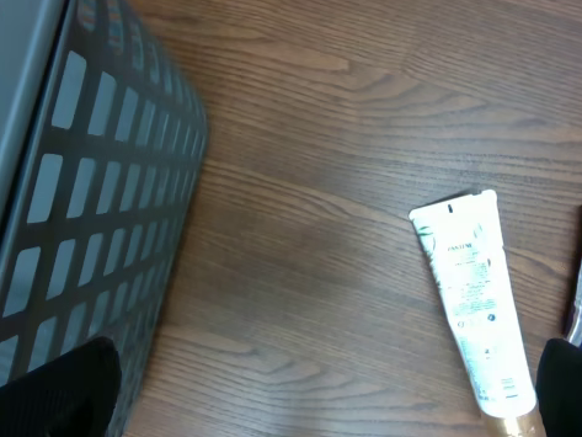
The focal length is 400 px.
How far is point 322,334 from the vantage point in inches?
15.04

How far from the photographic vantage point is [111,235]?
0.216 meters

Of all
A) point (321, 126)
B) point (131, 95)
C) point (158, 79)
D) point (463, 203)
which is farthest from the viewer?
point (321, 126)

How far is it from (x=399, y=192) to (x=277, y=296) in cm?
15.1

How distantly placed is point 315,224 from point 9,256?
0.266 metres

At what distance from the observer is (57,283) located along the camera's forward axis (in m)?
0.179

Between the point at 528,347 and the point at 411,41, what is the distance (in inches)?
12.01

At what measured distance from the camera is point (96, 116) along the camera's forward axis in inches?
6.70

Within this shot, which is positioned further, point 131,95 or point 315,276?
point 315,276

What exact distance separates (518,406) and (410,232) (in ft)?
0.566

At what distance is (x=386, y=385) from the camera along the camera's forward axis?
1.236ft

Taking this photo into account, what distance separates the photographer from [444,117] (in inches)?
14.01

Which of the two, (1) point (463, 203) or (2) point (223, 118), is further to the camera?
(2) point (223, 118)

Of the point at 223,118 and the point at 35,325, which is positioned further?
the point at 223,118

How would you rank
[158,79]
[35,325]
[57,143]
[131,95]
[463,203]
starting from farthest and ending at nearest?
1. [463,203]
2. [158,79]
3. [131,95]
4. [35,325]
5. [57,143]

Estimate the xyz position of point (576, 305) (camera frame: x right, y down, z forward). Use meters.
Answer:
(0.256, 0.079, 0.337)

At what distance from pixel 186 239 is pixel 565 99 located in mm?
375

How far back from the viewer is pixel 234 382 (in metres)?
0.396

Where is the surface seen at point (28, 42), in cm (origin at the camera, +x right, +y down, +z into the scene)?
(-7.6, -5.1, 12.1)

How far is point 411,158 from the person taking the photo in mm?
362

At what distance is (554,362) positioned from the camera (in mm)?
79

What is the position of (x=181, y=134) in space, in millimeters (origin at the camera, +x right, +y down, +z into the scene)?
(-75, -58, 283)

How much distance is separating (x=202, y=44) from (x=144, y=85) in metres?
0.202
